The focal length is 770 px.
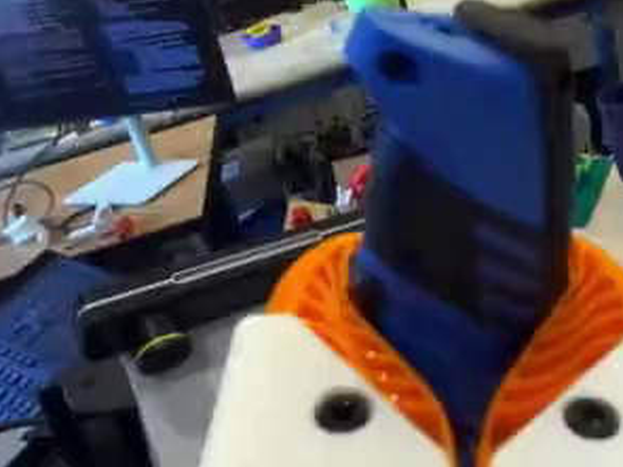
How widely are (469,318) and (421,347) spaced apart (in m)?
0.012

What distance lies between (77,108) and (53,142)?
20.61 inches

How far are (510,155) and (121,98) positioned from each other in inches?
60.86

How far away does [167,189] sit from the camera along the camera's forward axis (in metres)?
1.669

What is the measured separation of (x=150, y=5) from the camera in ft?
4.846

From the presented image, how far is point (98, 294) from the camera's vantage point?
0.292 meters

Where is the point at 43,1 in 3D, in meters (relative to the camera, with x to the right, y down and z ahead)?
(-0.495, -0.439, 1.536)

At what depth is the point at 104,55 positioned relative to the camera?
61.48 inches

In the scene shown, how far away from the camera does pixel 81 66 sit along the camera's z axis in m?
1.588

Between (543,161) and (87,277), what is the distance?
1026mm

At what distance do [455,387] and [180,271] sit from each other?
166 mm

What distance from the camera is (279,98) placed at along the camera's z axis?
2.158 m

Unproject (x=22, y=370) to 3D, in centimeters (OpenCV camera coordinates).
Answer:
(-31.8, 15.3, 94.1)

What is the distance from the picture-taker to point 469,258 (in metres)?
0.142

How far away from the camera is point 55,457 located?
412 millimetres

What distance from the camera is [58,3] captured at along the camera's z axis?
5.012 feet

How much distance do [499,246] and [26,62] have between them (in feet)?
5.344

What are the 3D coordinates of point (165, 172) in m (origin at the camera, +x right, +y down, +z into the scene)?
(-0.307, -0.134, 1.743)
